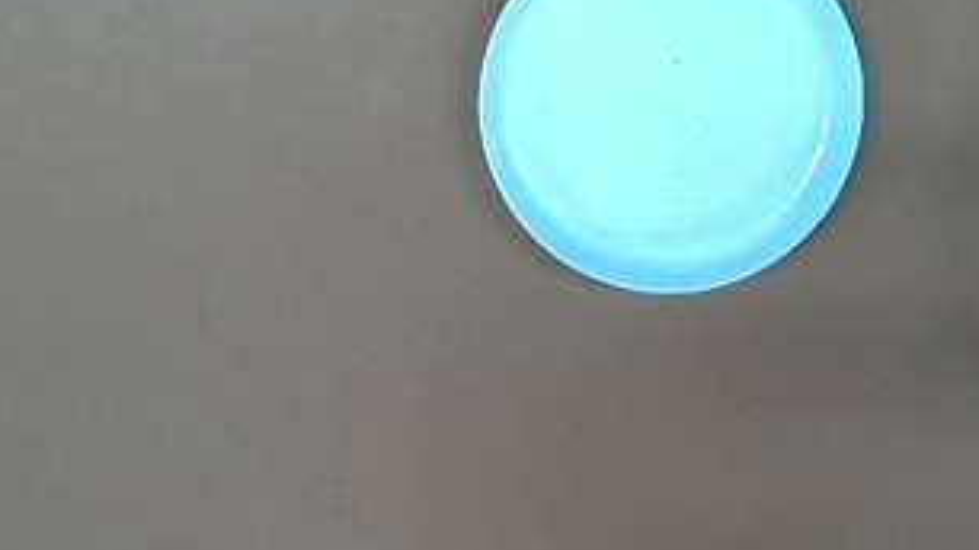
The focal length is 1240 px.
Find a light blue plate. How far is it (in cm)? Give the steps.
Location: (673, 65)
Edge pixels: (481, 102), (862, 102)
Span in pixels = 862 - 481 = 381 px
Physical span ≈ 18.6 cm
Depth = focal length · physical span / span in pixels = 1240 · 18.6 / 381 = 60.5 cm
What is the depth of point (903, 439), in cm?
64.8
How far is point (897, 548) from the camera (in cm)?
65.8
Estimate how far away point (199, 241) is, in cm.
63.6
